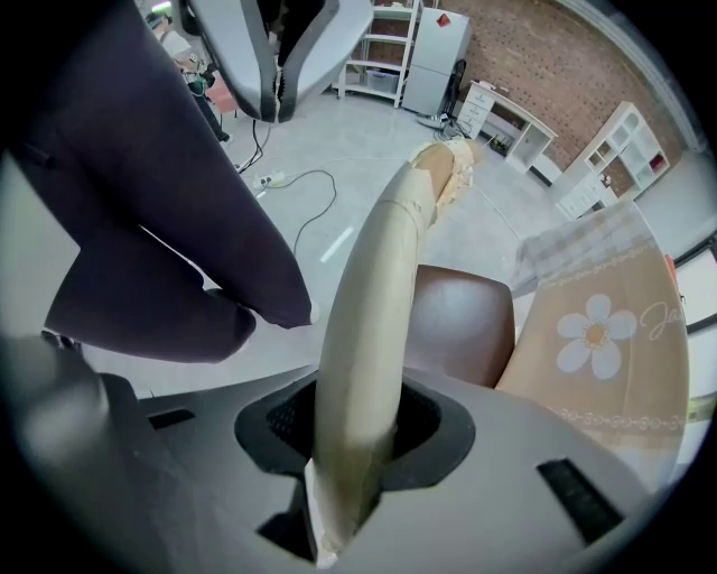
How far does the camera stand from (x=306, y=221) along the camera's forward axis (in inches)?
35.01

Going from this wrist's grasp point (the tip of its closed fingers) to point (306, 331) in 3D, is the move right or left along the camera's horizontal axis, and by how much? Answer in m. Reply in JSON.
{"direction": "left", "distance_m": 0.217}

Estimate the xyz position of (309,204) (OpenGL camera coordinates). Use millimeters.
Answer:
(-290, 467, -935)

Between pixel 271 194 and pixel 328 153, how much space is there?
615 millimetres

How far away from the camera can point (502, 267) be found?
92.0 centimetres

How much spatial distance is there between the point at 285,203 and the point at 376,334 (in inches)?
43.21

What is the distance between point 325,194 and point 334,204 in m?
0.110

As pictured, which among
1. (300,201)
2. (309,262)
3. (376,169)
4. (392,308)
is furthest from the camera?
(376,169)

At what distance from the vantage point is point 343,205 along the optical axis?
950 mm

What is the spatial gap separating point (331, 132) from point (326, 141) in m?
0.212

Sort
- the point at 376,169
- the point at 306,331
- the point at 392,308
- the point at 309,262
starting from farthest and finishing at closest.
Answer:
the point at 376,169, the point at 309,262, the point at 306,331, the point at 392,308

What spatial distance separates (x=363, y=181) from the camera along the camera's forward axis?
3.445ft

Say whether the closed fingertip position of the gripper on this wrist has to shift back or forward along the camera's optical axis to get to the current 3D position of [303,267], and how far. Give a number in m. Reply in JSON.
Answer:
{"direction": "forward", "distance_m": 0.686}

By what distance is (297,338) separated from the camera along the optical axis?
682mm

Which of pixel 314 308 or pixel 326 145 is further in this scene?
pixel 326 145

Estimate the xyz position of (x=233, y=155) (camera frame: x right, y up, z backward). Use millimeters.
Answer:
(-1140, 1165, -1105)

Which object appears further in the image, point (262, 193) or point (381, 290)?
point (262, 193)

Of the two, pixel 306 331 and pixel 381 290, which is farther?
pixel 306 331

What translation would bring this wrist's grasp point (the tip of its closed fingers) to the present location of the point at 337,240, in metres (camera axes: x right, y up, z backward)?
(-0.100, 0.273, -0.754)

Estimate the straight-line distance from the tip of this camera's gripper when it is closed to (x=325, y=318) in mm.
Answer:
637

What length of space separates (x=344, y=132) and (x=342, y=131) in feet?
0.114

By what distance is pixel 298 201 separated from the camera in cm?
93.9

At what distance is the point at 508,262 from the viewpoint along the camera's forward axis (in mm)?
941

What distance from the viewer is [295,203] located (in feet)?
3.058

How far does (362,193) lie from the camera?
3.286ft

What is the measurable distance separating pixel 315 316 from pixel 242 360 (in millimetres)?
397

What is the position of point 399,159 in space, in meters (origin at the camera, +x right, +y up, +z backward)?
(0.345, 1.026, -1.203)
